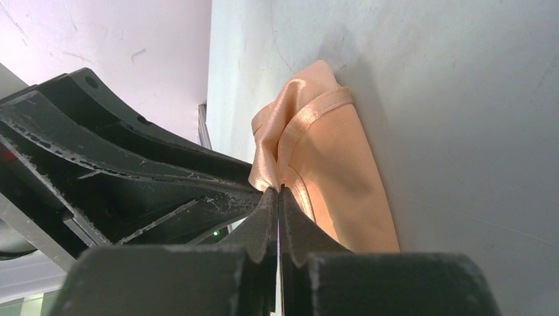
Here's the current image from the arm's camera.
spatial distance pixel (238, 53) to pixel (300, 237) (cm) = 28
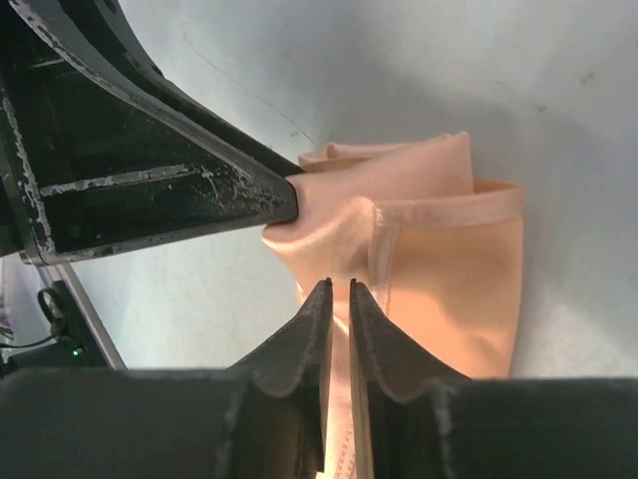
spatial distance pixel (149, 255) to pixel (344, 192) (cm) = 24
